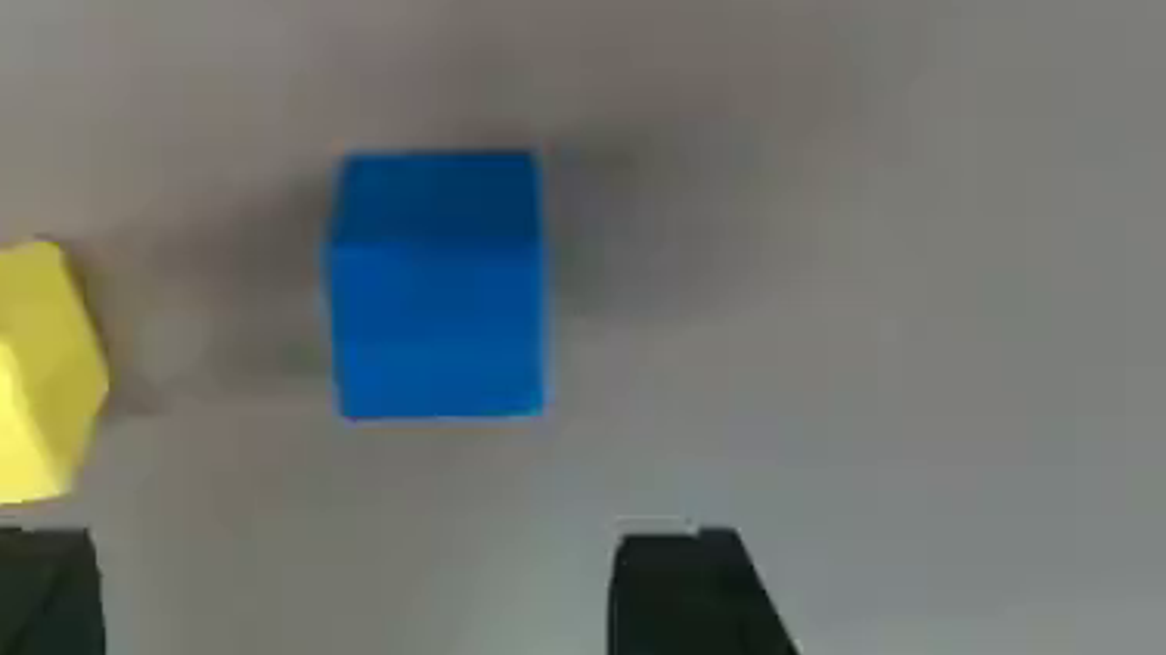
Q: Planning a pinch grasp on the small solid dark-blue cube at (435,237): how wide is it?
A: 5 centimeters B: 2 centimeters
A: A: 5 centimeters
Q: the depth at the small solid dark-blue cube at (435,237)?
A: 15 centimeters B: 8 centimeters C: 27 centimeters
A: C: 27 centimeters
